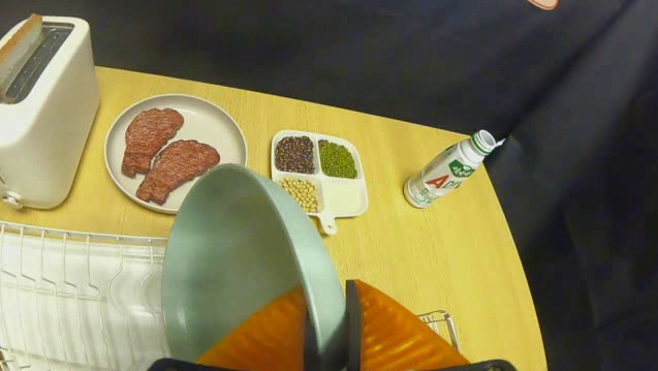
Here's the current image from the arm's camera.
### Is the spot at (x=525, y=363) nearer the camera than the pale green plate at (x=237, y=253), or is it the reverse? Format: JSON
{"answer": "pale green plate at (x=237, y=253)"}

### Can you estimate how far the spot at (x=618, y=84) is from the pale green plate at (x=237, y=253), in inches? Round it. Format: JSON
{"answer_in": 38}

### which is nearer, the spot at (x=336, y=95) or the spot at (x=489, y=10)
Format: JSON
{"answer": "spot at (x=489, y=10)"}

